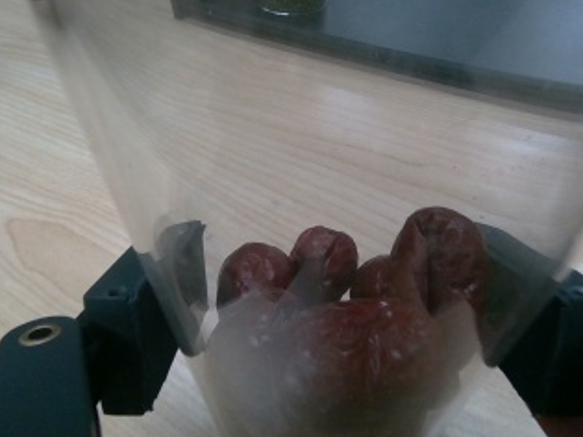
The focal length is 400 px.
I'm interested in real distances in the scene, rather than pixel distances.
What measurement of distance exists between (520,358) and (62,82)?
297 millimetres

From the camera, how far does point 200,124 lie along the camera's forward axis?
0.223m

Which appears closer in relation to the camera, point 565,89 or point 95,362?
point 95,362

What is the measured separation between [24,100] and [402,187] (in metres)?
0.235

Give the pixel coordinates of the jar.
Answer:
[335,304]

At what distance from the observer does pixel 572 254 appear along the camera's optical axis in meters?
0.158

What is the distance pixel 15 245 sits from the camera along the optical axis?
0.548ft

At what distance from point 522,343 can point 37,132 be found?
0.249 meters

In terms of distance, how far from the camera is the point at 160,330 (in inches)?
3.02

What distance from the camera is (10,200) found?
0.610 ft

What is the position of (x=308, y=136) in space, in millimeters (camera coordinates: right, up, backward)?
(9, 44, -216)

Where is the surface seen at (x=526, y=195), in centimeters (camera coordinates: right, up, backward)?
(10.7, 1.0, -18.2)

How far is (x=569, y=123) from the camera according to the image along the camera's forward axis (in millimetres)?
218

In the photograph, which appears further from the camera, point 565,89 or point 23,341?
point 565,89

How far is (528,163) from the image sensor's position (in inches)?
7.75

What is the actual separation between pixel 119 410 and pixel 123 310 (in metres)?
0.019

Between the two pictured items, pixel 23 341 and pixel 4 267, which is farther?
pixel 4 267

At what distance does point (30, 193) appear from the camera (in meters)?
0.189
